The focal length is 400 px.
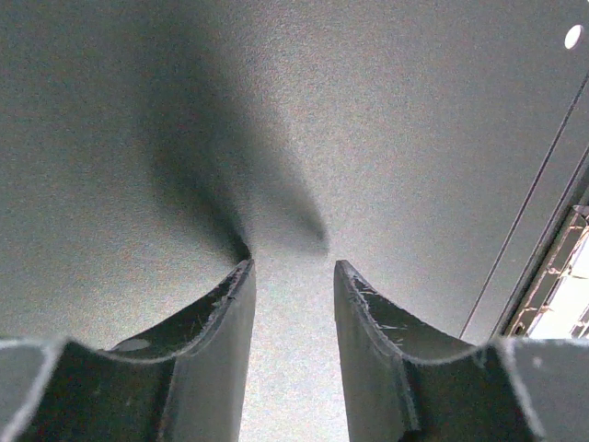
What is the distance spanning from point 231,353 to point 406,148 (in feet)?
0.31

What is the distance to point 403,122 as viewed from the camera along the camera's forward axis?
0.14 metres

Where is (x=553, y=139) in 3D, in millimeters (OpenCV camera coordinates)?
(107, -34, 161)

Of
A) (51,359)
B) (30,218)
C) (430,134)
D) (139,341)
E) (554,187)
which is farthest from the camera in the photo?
(554,187)

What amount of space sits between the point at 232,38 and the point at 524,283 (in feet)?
0.60

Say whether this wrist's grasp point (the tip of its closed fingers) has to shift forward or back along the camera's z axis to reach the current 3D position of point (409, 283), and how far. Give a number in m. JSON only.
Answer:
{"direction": "forward", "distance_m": 0.030}

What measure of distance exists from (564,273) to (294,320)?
136 mm

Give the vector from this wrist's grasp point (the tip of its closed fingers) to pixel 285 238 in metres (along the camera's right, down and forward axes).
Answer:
(-0.003, -0.013, 0.001)

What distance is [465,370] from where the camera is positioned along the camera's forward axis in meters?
0.04

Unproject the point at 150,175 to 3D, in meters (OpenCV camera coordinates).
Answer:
(-0.046, -0.015, 0.126)

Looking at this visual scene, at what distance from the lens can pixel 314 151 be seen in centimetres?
13.7

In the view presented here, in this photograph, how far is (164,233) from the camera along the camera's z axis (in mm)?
137

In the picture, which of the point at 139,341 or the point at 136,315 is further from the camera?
the point at 136,315

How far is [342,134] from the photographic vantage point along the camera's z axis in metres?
0.14

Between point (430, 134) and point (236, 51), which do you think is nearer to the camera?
point (236, 51)

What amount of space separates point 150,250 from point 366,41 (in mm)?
100

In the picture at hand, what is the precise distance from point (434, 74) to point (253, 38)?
6.3cm

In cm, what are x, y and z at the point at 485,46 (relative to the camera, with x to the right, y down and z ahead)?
(6.5, -6.0, 13.4)

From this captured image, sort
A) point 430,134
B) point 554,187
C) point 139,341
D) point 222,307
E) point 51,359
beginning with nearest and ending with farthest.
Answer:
point 51,359 → point 139,341 → point 222,307 → point 430,134 → point 554,187

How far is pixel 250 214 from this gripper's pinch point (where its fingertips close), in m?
0.03

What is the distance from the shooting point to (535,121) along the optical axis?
0.506 feet

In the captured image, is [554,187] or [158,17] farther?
[554,187]

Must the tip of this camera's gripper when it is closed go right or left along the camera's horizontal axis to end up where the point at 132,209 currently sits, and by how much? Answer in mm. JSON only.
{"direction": "left", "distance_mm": 52}

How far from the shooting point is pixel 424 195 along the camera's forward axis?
6.22 inches

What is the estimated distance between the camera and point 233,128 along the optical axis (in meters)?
0.13

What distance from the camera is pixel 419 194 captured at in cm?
15.7

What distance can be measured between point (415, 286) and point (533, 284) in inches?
2.73
